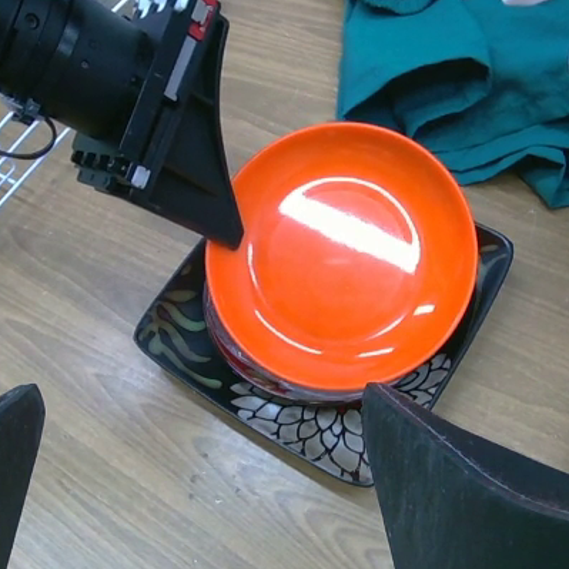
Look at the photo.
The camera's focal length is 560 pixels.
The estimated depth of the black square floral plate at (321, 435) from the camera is 0.335 meters.
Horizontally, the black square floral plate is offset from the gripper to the right.
